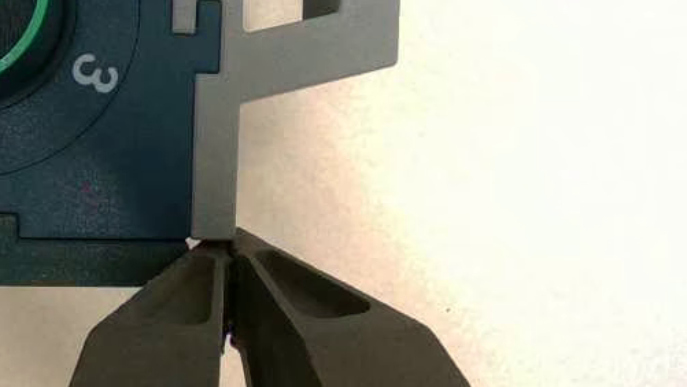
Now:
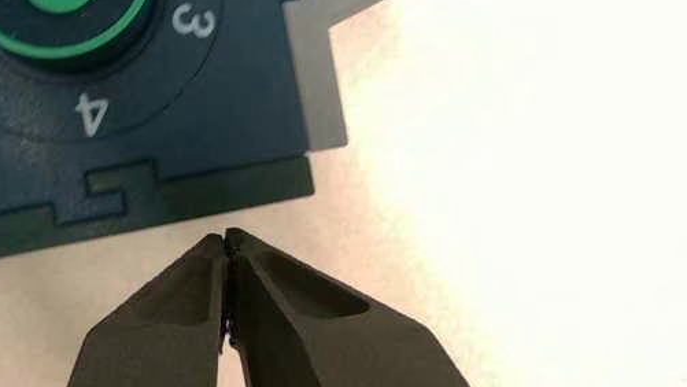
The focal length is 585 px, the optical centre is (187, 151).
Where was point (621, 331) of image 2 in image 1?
[637, 203]
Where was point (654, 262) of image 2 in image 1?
[671, 134]
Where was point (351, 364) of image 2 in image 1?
on the gripper
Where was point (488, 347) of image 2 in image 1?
[506, 218]
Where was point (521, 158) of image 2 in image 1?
[540, 25]
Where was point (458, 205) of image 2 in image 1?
[477, 71]
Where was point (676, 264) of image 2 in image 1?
out of view
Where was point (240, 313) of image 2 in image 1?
on the gripper
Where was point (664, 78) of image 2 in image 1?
out of view
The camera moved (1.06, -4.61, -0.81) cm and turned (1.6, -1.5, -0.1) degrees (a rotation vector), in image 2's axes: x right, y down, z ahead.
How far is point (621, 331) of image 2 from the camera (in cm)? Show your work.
In image 1: (637, 203)
Lens distortion: small
Without the rotation = (637, 203) rotated by (-1.6, 1.5, 0.1) degrees = (663, 222)
Disparity in y = 222 - 331 = -109 px
Pixels from centre = 222 - 151 = 71 px
Depth = (focal length * move down - pixels from centre * move ahead) / disparity = (585 * (-4.61) - 71 * (-0.81)) / (-109) = (-2696.85 - (-57.51)) / (-109) = -2639.34 / (-109) = 24.2 cm
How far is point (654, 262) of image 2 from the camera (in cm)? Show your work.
In image 1: (671, 134)
Lens distortion: too large to triangulate
Estimated depth: about 23.7 cm
